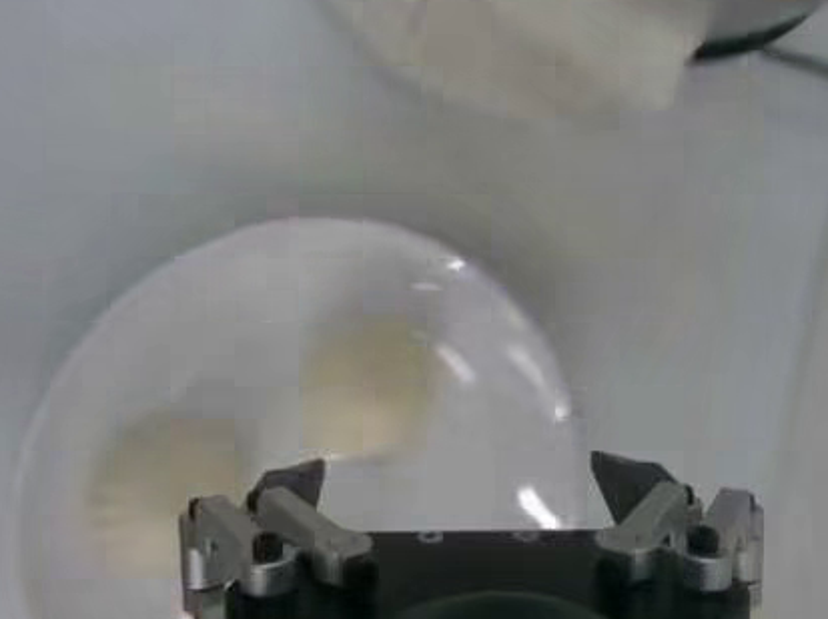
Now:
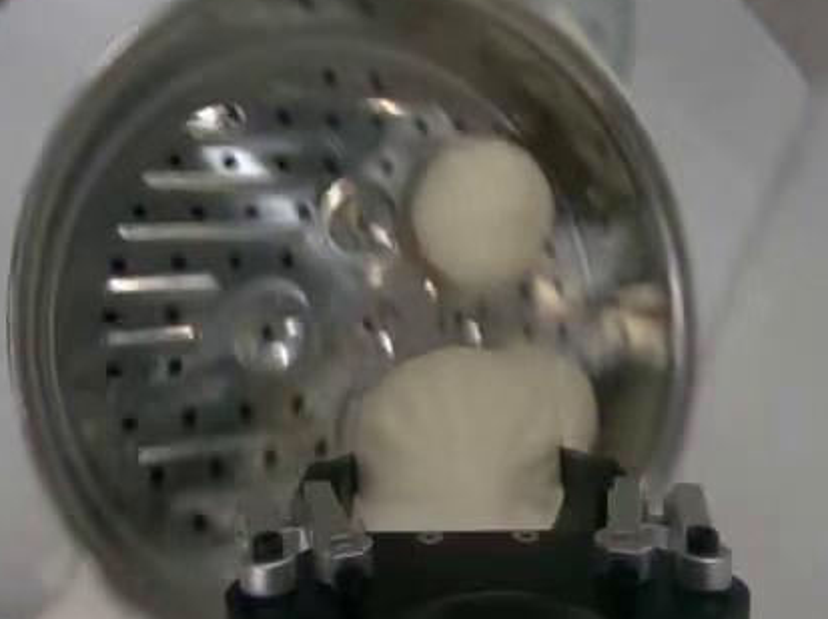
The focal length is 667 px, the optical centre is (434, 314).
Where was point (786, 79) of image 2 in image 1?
out of view
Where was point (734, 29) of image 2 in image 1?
out of view
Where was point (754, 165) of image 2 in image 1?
out of view
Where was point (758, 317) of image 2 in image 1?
out of view
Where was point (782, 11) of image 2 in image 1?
out of view
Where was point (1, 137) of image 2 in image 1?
out of view
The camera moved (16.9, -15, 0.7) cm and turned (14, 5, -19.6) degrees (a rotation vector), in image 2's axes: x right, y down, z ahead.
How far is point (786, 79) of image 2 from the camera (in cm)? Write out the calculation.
Same point in image 1: out of view, so can't triangulate
Estimated depth ≈ 67.0 cm
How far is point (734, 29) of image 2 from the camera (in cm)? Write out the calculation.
Same point in image 1: out of view, so can't triangulate
Estimated depth ≈ 64.4 cm
